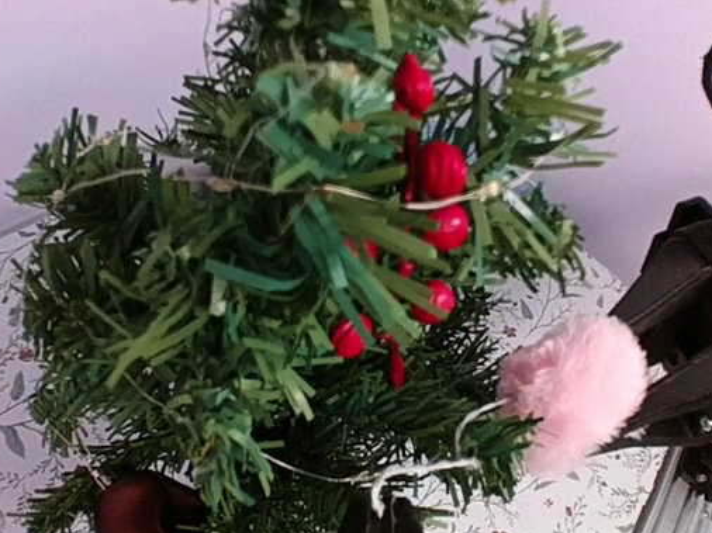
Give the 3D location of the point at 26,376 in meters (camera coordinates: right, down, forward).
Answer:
(-0.310, 0.100, 0.369)

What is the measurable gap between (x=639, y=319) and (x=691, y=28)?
24.35 inches

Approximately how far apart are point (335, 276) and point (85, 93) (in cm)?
54.5

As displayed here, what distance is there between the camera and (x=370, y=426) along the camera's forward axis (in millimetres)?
150

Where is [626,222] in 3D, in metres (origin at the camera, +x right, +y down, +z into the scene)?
(0.440, -0.073, 0.695)

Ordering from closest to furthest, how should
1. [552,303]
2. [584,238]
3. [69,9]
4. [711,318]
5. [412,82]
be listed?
[412,82] < [711,318] < [69,9] < [552,303] < [584,238]

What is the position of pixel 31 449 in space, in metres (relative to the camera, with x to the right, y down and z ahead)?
(-0.280, 0.154, 0.327)

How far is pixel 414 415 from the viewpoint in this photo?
14.4 cm

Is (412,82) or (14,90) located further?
(14,90)

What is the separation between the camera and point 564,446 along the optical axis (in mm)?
129

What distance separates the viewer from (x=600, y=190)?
2.330 ft

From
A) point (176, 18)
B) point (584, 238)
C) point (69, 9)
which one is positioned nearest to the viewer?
point (69, 9)

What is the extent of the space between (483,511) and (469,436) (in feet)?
1.070

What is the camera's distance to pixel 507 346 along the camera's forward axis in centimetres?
53.3

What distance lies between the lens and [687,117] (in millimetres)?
558

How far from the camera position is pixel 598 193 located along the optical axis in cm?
71.4

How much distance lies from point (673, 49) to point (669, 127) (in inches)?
4.61

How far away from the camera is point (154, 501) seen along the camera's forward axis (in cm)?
15.1

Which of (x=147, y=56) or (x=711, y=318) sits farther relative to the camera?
(x=147, y=56)

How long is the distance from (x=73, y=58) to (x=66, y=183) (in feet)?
1.473

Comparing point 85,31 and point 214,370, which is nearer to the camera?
point 214,370

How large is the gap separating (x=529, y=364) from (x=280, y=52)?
11.8 centimetres

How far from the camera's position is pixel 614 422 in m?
0.128
